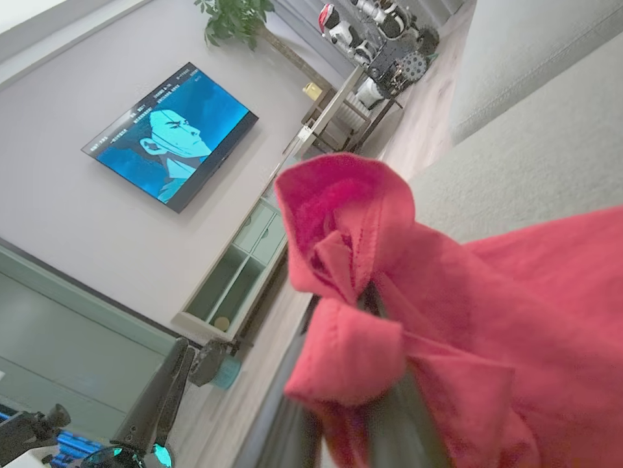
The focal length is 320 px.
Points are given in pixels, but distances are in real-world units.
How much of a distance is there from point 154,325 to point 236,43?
8.438ft

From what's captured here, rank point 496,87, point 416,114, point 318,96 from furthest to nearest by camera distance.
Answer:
point 318,96, point 416,114, point 496,87

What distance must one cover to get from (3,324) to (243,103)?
7.847ft

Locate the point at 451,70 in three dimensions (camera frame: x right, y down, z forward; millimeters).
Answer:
(874, -1019, 1994)

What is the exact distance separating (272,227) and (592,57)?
87.31 inches

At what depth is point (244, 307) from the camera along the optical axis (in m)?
2.235

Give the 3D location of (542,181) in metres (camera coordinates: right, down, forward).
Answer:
(0.180, -0.041, 0.235)

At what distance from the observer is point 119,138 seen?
2.349 meters

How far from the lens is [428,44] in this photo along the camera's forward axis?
2653 mm

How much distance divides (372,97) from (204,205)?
2.003 meters

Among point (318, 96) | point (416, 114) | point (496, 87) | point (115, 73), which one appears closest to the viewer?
point (496, 87)

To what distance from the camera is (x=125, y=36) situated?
105.30 inches

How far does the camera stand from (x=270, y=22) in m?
3.496

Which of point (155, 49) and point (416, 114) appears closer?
point (416, 114)

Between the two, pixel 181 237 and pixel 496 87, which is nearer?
pixel 496 87

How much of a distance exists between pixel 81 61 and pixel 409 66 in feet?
7.872

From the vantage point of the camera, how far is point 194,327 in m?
2.077

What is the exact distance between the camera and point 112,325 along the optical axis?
2.464 m

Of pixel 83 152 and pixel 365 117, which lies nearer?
pixel 83 152

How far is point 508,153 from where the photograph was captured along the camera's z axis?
0.303m

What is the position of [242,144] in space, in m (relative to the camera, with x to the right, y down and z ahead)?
(-0.564, -0.735, 2.801)

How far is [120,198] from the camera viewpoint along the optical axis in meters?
2.264

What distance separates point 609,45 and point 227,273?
7.334ft
